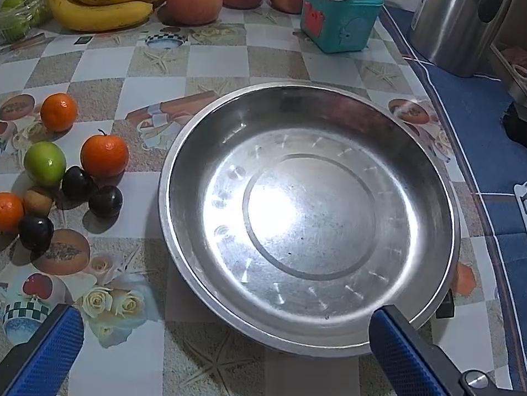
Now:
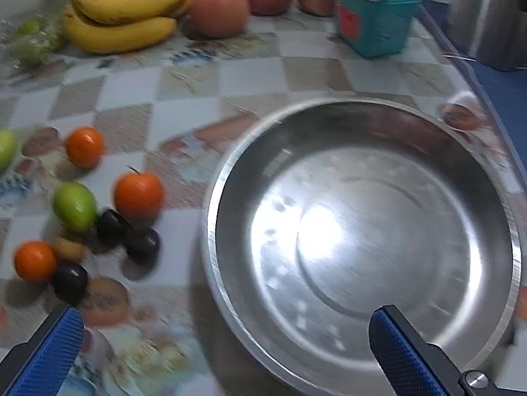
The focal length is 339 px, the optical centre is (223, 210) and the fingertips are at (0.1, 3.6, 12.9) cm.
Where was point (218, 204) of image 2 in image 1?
[176, 168]
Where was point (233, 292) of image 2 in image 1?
[185, 247]
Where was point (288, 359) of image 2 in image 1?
[236, 310]
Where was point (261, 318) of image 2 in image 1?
[210, 271]
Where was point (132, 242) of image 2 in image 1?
[95, 198]
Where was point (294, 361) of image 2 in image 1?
[241, 313]
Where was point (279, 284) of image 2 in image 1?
[227, 242]
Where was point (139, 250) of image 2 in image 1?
[102, 206]
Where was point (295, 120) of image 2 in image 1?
[252, 99]
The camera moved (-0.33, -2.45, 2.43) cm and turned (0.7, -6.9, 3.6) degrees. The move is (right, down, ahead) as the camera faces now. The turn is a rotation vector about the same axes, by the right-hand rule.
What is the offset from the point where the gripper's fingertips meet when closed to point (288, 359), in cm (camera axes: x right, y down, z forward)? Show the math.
Match in image 1: (236, 310)
Lens distortion: too large to triangulate
Depth ≈ 18.2 cm
Right of the camera ≈ 3.8 cm
Down from the camera ≈ 8.7 cm
Offset = (right, down, depth) − fingertips = (3.8, 8.7, 18.2) − (0.1, 3.6, 12.9) = (3.7, 5.1, 5.3) cm
Would closing now pinch that exact spot? no
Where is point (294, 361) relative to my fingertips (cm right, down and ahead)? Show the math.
Match in image 1: (241, 313)
Lens distortion: too large to triangulate
Depth ≈ 18.2 cm
Right of the camera ≈ 4.1 cm
Down from the camera ≈ 8.9 cm
Offset = (right, down, depth) − fingertips = (4.1, 8.9, 18.2) − (0.1, 3.6, 12.9) = (4.0, 5.3, 5.3) cm
Would closing now pinch that exact spot? no
